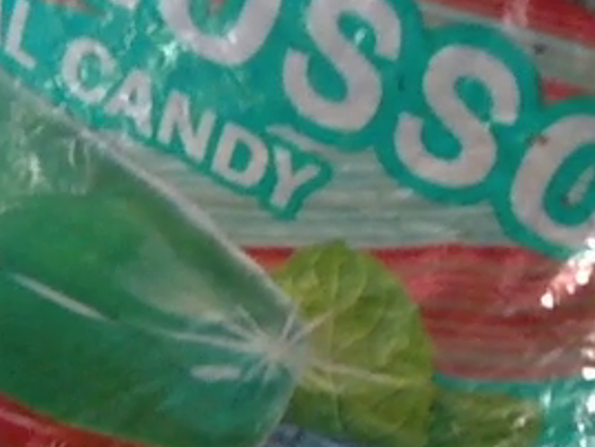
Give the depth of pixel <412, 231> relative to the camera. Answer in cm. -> Approximately 6.1 centimeters
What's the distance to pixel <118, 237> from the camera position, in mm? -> Approximately 69 millimeters
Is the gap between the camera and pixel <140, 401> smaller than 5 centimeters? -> No
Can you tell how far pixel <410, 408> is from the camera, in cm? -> Approximately 6.9 centimeters
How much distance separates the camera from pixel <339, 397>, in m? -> Approximately 0.070 meters
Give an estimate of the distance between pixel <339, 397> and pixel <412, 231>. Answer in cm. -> Approximately 1.7 centimeters
